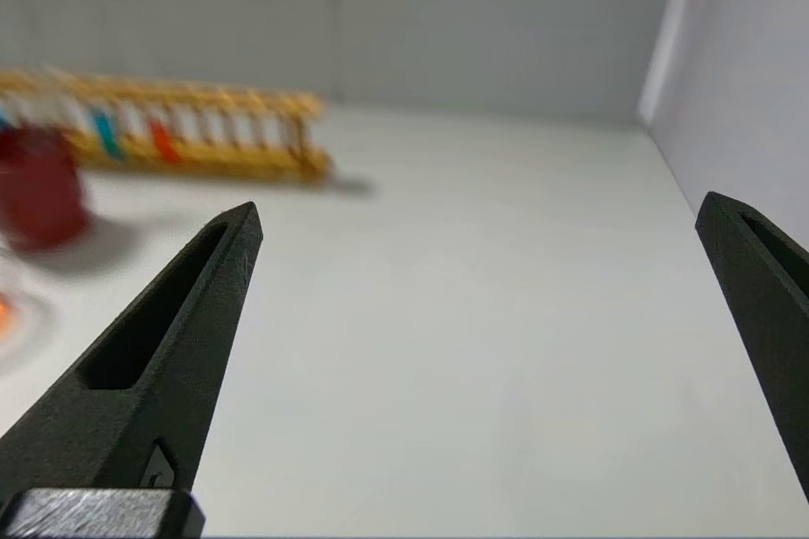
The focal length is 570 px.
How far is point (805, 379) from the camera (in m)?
0.088
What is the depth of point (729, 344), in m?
0.444
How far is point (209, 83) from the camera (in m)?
0.759
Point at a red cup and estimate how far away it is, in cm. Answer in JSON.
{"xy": [32, 198], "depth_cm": 44.3}
